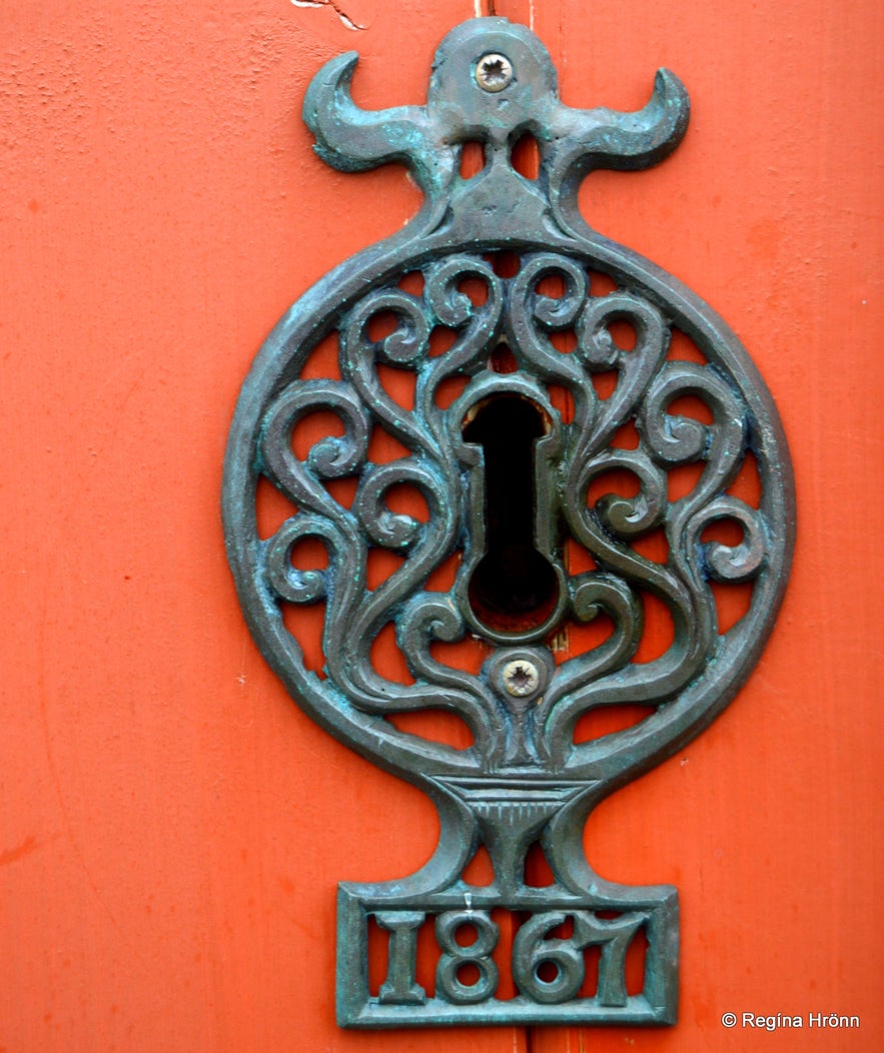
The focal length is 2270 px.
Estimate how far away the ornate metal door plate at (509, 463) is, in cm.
48.8
